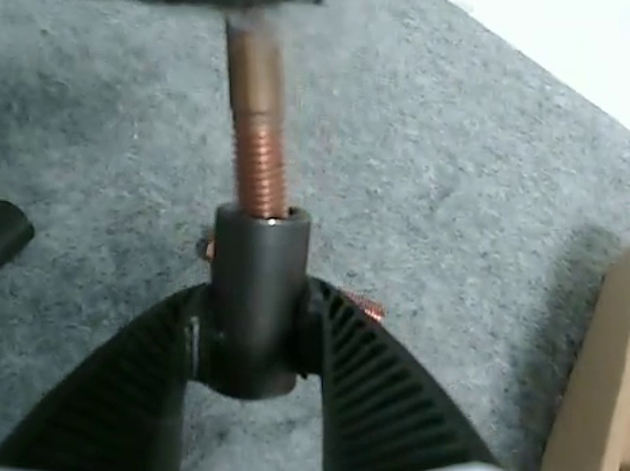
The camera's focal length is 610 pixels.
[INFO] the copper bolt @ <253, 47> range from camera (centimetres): 10.9
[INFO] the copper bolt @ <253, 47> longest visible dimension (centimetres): 3.8
